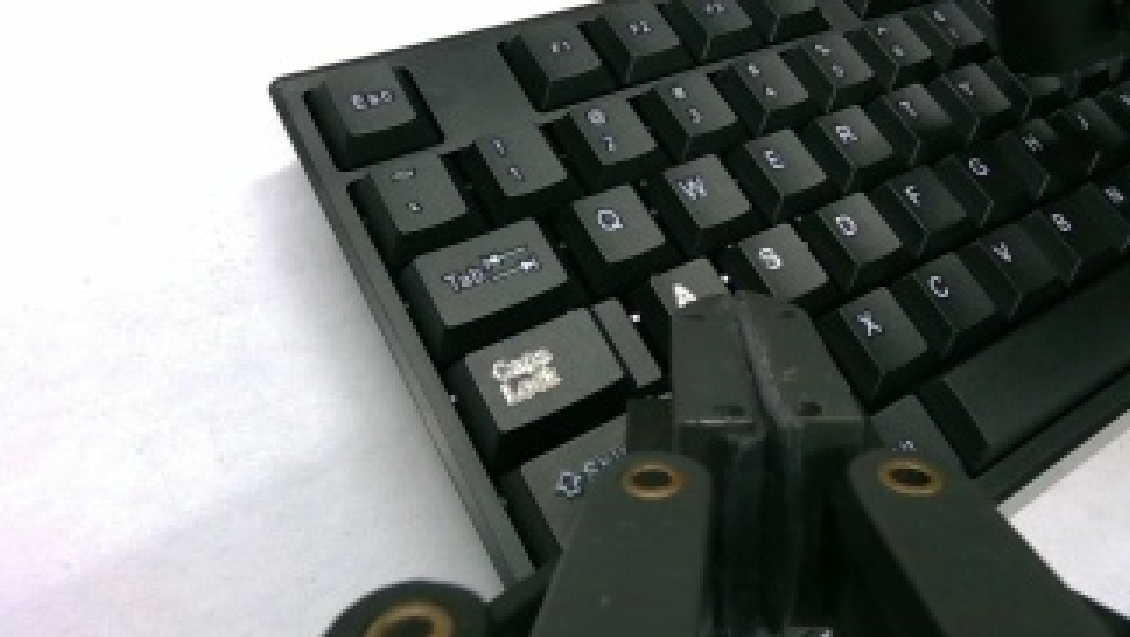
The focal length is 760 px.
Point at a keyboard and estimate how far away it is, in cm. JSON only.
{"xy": [767, 131], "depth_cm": 15.6}
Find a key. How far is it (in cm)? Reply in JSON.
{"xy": [484, 288], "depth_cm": 12.3}
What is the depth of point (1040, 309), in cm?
15.4
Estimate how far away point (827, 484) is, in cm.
7.4
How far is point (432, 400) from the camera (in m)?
0.12
